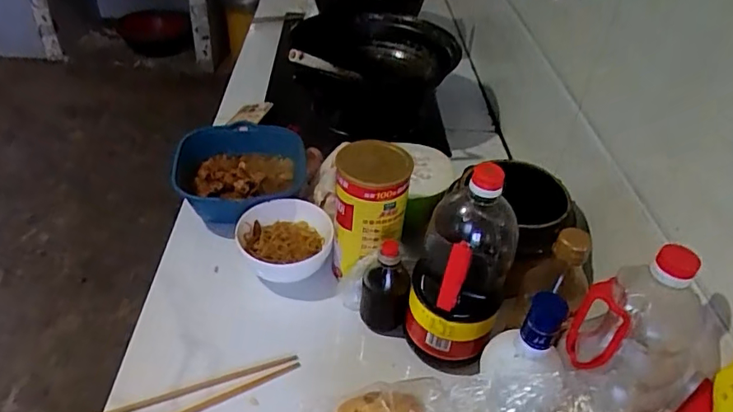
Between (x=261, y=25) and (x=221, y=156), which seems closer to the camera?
(x=221, y=156)

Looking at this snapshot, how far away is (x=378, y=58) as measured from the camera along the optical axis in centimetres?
125.4

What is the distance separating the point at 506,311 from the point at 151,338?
0.51 metres

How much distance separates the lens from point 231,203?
844 millimetres

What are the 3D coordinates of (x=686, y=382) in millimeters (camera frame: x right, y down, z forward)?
(314, 173, 517)

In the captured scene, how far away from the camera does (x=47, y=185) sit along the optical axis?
6.007ft

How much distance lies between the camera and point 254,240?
2.614 ft

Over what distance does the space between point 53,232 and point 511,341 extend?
1653 millimetres

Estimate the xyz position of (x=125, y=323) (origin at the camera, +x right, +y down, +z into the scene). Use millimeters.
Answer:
(-682, 332, 1492)

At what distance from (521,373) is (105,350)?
4.193 feet

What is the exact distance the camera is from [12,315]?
1.49 meters

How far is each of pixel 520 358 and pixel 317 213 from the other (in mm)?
400

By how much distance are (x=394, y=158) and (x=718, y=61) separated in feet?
1.45

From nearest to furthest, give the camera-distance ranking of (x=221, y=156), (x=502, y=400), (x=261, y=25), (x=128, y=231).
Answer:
(x=502, y=400)
(x=221, y=156)
(x=261, y=25)
(x=128, y=231)

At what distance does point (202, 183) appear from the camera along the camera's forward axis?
890 millimetres

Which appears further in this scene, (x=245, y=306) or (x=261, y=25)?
(x=261, y=25)

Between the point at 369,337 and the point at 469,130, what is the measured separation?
614 millimetres

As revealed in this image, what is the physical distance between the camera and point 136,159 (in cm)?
192.2

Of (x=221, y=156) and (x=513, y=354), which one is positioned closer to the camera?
(x=513, y=354)

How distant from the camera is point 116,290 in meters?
1.56

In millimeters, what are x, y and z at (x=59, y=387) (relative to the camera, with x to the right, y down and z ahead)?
(-786, 465, 1351)

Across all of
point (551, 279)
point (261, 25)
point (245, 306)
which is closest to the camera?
point (551, 279)

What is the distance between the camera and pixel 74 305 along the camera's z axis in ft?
5.04
